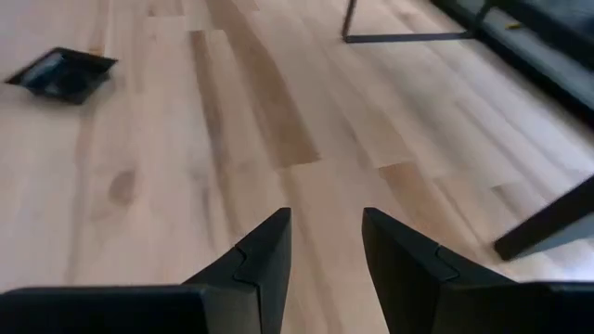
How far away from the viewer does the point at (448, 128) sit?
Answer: Around 0.308 m.
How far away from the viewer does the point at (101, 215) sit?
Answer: Around 0.199 m.
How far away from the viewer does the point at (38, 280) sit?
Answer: Around 0.169 m.
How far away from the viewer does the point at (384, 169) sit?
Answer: Around 0.259 m.
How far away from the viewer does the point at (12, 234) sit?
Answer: Around 0.183 m.
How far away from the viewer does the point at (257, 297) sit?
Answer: Around 0.057 m.
